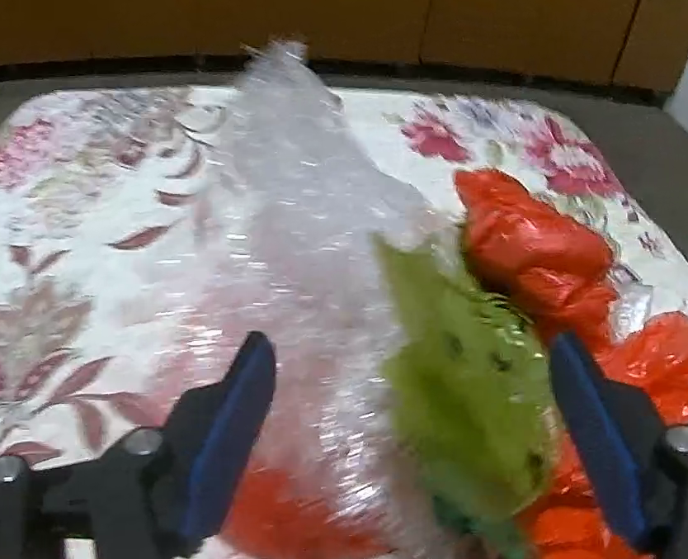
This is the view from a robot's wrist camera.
**The green wrapper seen at (468, 404) vs the floral-clothed table seen at (31, 253), which is nearer the lens? Tell me briefly.**
I'd say the green wrapper.

**Give me the depth of the point at (247, 281). I need it in cm. Round it. Tell me briefly.**
Close to 16cm.

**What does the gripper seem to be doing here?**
It seems to be picking up or sorting crumpled plastic bags and wrappers on a table.

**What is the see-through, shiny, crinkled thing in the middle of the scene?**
It looks like a crumpled piece of clear plastic, perhaps a bag or bubble wrap.

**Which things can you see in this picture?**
Clear plastic, green wrapper, red plastic, floral-patterned surface, gripper fingers

